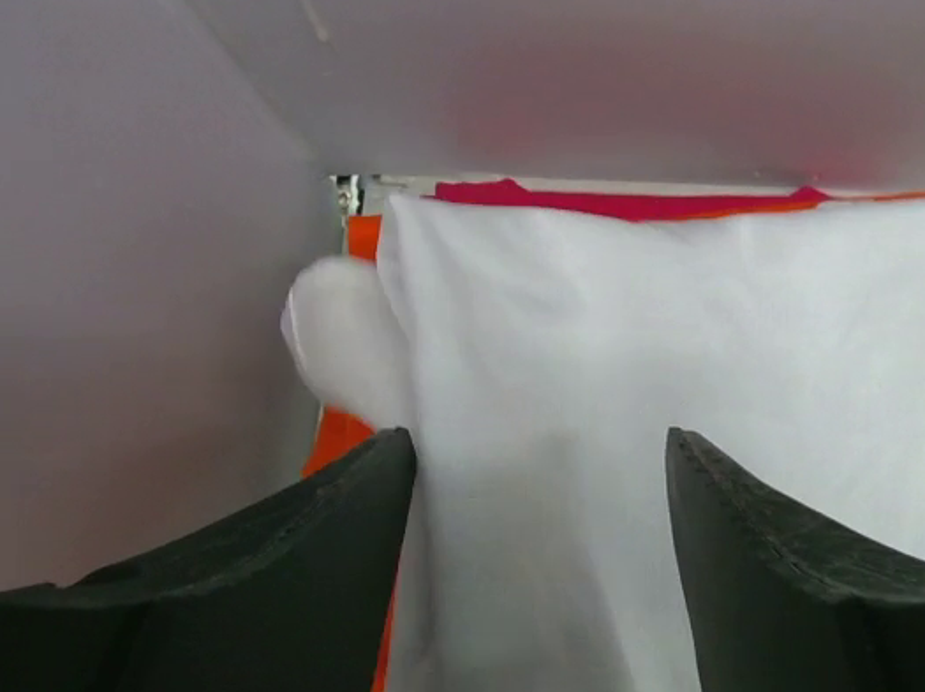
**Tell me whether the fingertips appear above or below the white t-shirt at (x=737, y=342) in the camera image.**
In the camera image, the fingertips are below the white t-shirt at (x=737, y=342).

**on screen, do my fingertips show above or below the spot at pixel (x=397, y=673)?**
In the picture, the fingertips are above the spot at pixel (x=397, y=673).

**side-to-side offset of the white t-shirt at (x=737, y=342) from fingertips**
About 0.057 m right.

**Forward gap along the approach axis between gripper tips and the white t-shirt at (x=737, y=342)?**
Roughly 0.053 m.

